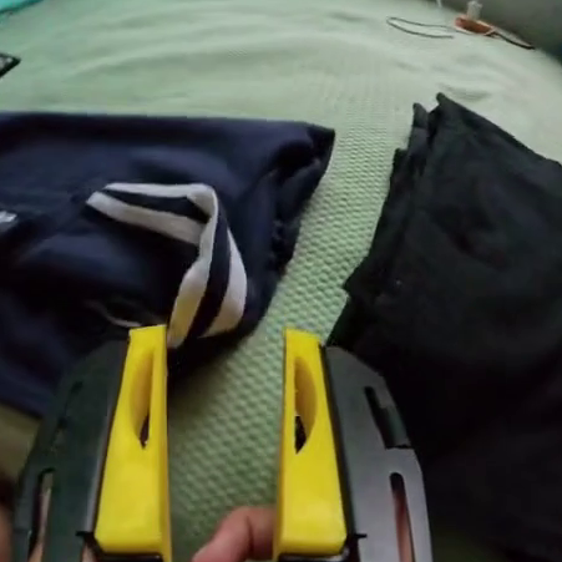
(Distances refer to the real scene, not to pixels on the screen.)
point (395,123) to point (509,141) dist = 121 mm.
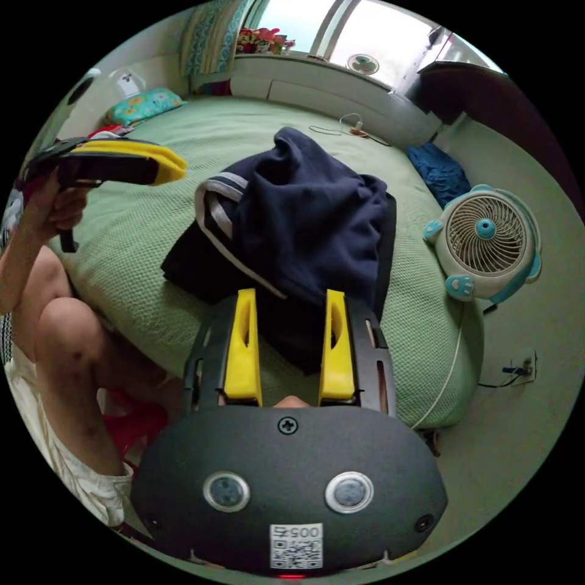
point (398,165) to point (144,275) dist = 1026 mm.
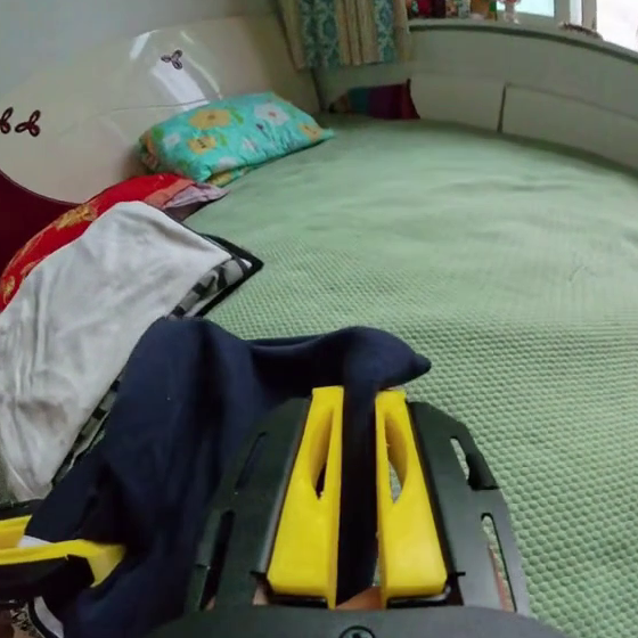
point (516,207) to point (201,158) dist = 742 mm.
